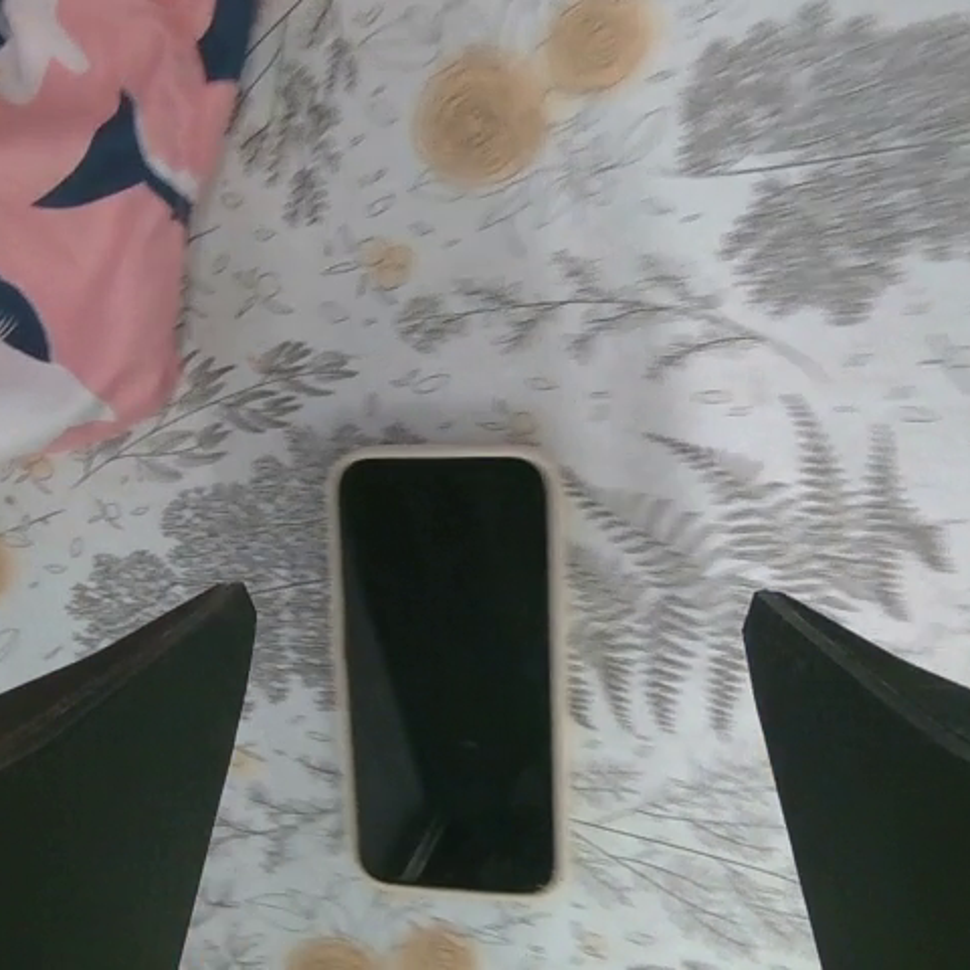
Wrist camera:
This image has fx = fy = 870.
What's the distance to the phone from the camera position?
1. 27.5 cm 2. 15.1 cm
Answer:
1. 27.5 cm
The phone — how long is it?
1. 14.7 cm 2. 26.0 cm
Answer:
1. 14.7 cm
Determine whether the phone is narrower than 3 cm.
1. Yes 2. No
Answer:
2. No
